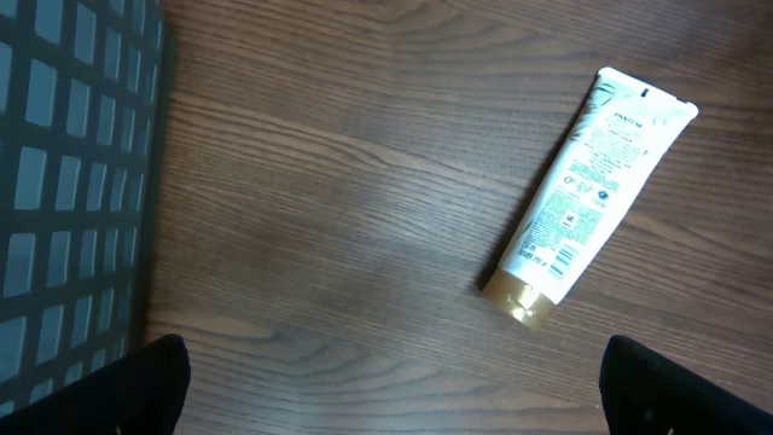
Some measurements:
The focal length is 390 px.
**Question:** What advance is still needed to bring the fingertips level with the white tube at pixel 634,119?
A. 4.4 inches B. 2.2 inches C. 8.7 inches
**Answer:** C. 8.7 inches

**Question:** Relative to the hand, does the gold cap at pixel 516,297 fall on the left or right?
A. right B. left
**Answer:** A. right

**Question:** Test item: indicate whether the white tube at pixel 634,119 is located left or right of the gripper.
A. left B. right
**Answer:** B. right

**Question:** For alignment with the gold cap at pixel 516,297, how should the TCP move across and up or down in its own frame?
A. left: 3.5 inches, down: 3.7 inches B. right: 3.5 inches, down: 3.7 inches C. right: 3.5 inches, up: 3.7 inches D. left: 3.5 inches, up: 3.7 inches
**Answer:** B. right: 3.5 inches, down: 3.7 inches

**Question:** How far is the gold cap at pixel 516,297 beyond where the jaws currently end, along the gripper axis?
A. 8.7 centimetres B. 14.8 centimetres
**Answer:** B. 14.8 centimetres

